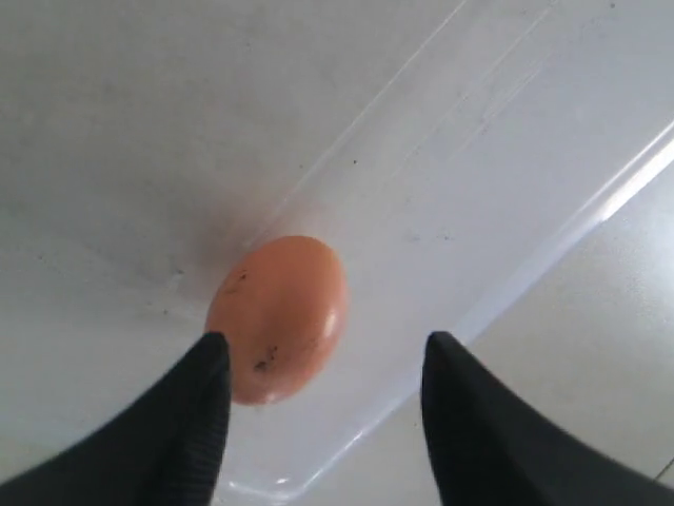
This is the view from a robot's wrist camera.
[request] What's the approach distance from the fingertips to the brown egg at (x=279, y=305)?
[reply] 36 mm
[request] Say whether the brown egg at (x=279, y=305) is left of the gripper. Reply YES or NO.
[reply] YES
